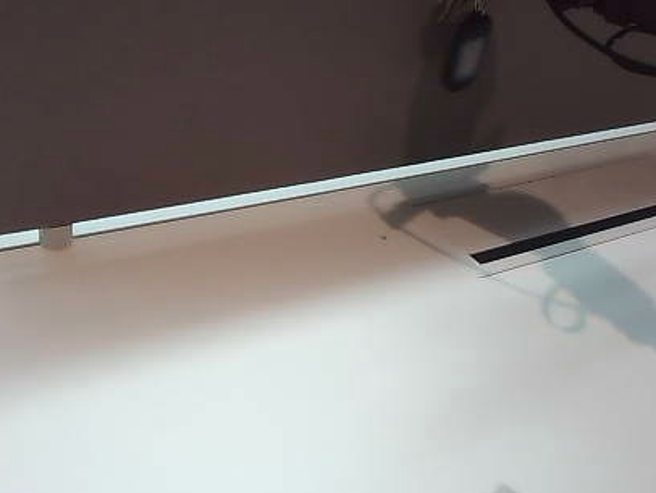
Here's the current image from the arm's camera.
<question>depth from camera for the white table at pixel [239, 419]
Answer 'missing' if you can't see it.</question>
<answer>43.7 cm, roughly.</answer>
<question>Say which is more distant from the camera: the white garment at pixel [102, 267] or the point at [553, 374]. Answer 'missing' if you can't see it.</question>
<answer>missing</answer>
